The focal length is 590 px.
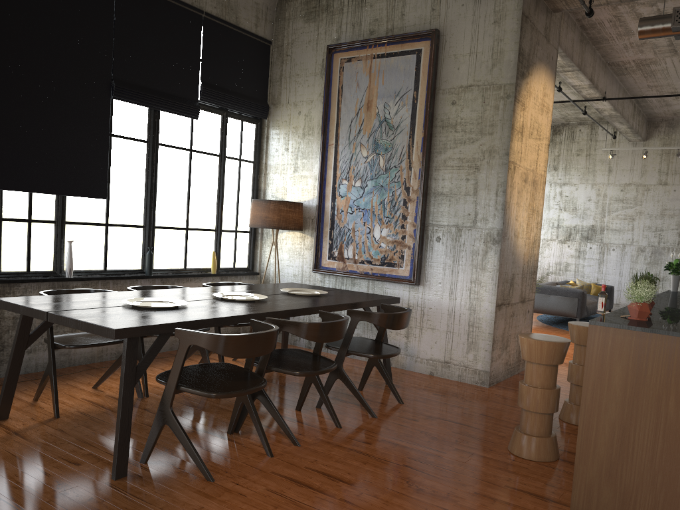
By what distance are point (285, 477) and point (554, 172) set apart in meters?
15.4

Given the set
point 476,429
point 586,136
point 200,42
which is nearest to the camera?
point 476,429

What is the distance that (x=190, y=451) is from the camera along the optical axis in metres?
3.97

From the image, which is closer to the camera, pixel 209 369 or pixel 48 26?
pixel 209 369

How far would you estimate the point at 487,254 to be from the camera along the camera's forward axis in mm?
6877

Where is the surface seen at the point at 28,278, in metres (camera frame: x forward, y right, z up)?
(6.09, -3.22, -0.05)

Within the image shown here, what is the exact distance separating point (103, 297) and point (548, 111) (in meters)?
5.93

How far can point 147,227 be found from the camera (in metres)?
7.30

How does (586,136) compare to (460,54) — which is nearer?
(460,54)

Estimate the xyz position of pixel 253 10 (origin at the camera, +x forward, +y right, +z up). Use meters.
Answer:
(8.29, -1.22, 3.71)

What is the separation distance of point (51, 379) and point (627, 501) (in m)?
4.46

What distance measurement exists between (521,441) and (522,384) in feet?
1.51

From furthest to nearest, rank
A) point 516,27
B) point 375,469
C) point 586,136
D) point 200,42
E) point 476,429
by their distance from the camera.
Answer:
point 586,136 → point 200,42 → point 516,27 → point 476,429 → point 375,469

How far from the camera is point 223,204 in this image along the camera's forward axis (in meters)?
8.33

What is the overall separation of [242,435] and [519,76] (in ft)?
16.3

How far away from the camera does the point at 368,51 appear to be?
768 centimetres

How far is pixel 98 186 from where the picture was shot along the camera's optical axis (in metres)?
6.64

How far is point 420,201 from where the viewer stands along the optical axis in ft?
23.7

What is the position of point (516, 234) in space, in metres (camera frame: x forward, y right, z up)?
(7.19, 2.16, 0.49)

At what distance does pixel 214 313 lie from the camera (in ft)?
15.2

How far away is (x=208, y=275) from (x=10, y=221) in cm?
263

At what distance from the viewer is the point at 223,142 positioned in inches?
322

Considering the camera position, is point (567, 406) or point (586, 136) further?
point (586, 136)
